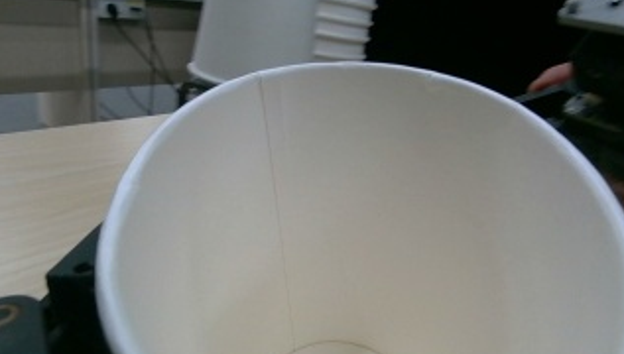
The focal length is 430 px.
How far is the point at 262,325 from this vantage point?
0.131 metres

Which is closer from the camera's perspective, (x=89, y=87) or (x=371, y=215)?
(x=371, y=215)

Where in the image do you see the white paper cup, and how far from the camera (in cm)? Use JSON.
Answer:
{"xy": [376, 246], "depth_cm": 13.0}

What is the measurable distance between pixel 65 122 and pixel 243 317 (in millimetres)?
1960

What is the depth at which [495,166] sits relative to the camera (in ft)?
0.298

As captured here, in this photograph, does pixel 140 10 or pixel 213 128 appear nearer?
pixel 213 128

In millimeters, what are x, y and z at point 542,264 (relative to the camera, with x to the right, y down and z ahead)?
(44, 17, 82)

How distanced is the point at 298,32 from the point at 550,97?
0.492 feet

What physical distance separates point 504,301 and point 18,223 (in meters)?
0.350

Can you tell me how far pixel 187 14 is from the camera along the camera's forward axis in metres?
1.725

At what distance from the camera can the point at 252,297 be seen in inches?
4.77

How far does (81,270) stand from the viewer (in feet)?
0.235

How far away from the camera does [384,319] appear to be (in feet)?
0.471

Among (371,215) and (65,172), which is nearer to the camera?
(371,215)

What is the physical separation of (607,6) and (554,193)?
0.160 m

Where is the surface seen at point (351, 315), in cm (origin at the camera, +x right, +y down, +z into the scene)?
(1.4, 4.9, 15.0)

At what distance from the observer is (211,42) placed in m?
0.268

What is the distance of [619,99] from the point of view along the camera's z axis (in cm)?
20.0
